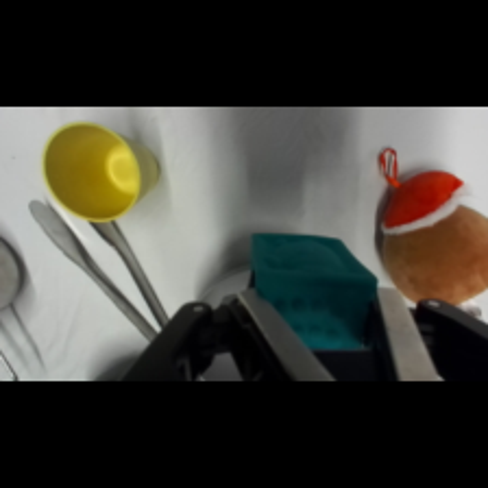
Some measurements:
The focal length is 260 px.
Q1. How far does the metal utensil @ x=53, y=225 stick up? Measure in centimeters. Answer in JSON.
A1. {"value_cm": 2.5}

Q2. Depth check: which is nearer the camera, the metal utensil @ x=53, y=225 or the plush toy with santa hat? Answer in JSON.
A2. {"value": "plush toy with santa hat"}

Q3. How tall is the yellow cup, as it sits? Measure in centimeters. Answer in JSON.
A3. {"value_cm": 7.8}

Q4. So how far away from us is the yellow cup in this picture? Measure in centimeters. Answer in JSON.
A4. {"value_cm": 27.3}

